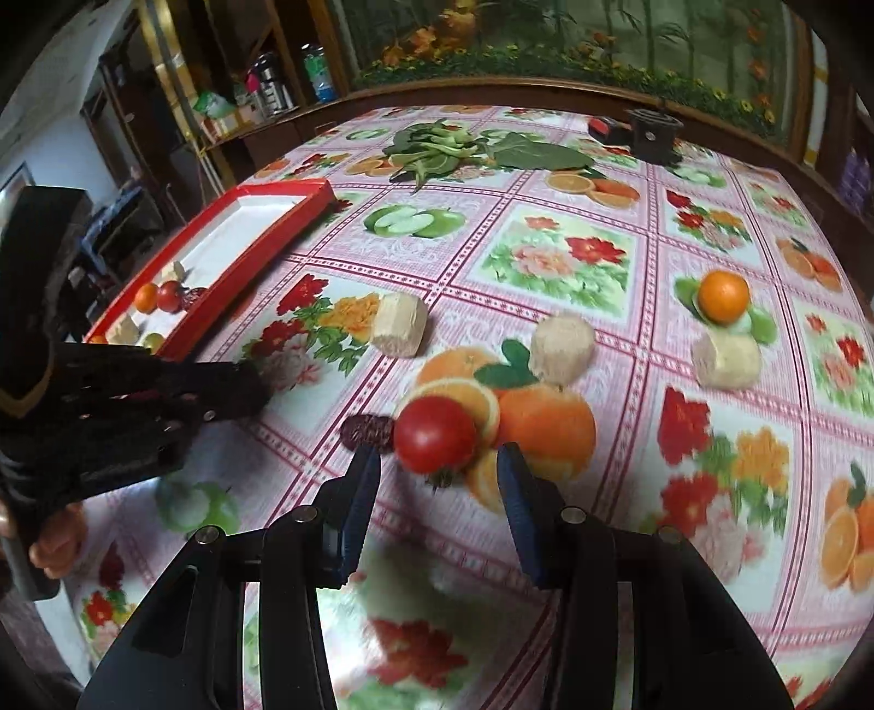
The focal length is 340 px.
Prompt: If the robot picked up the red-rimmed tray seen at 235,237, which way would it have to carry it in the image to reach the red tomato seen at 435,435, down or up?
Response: down

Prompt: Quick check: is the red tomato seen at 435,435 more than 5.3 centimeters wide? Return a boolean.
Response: False

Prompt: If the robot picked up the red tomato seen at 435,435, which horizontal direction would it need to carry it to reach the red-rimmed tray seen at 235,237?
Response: left

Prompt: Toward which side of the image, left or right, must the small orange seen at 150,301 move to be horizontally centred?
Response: right

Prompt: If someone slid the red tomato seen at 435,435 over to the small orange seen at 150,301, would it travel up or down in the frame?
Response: up

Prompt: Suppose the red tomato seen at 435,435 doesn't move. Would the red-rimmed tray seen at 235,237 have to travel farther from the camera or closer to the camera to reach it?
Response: closer

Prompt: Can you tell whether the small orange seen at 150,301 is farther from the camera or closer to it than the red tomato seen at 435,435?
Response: farther

